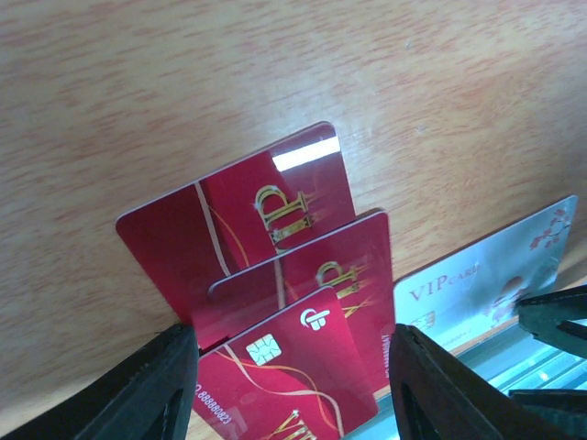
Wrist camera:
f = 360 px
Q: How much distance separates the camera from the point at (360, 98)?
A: The range from the camera to the point at (360, 98) is 8.4 centimetres.
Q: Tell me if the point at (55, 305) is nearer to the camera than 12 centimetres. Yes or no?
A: Yes
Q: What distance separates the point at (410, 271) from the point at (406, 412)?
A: Between the point at (410, 271) and the point at (406, 412), the distance is 4.6 centimetres.
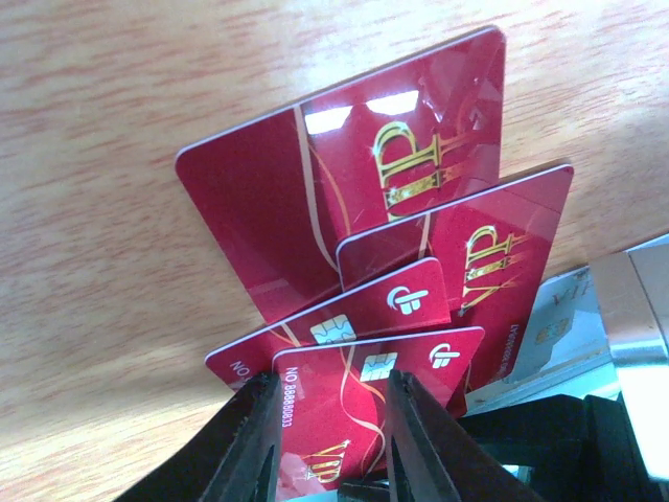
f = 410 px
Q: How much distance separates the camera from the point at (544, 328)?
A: The range from the camera to the point at (544, 328) is 12.5 centimetres.
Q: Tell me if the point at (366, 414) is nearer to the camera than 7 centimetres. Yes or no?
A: No
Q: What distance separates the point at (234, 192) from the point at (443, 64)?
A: Between the point at (234, 192) and the point at (443, 64), the distance is 3.7 centimetres.
